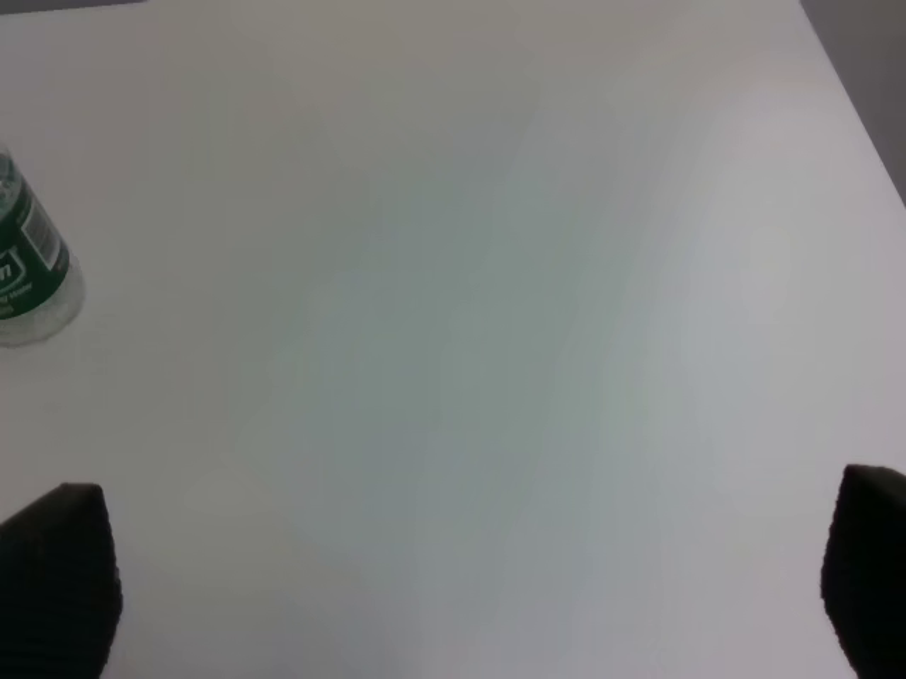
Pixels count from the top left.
I need to move sideways to line up with the bottle at (24, 270), and the move is nineteen centimetres left.
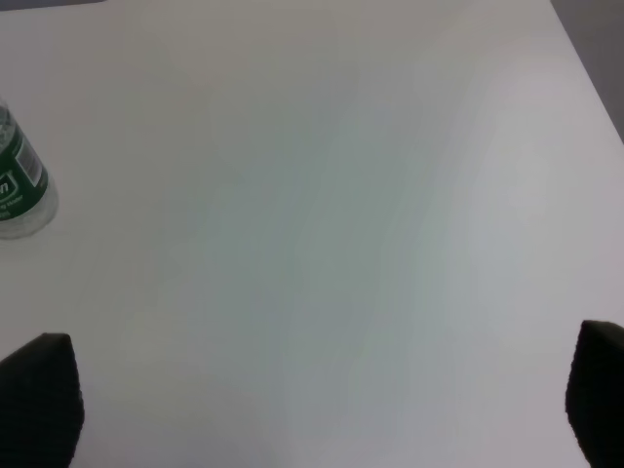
I need to move sideways to line up with the bottle at (19, 190), and the move is nineteen centimetres left.
